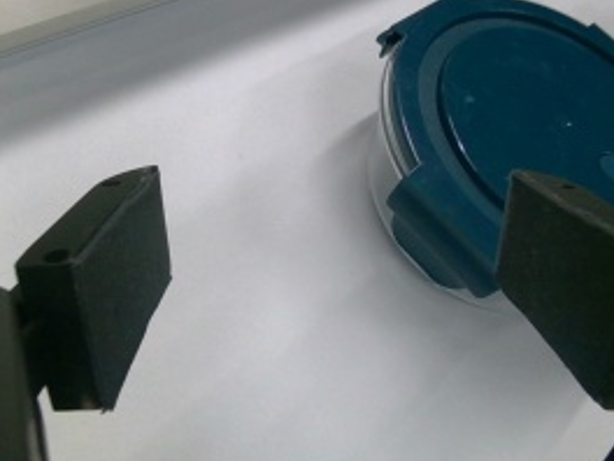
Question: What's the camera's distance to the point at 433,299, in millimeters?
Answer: 236mm

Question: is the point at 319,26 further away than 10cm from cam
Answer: Yes

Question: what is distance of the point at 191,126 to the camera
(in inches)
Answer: 9.5in

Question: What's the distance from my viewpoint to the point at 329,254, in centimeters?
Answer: 23.1cm

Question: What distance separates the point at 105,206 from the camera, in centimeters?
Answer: 8.8cm

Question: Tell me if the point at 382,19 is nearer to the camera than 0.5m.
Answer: Yes

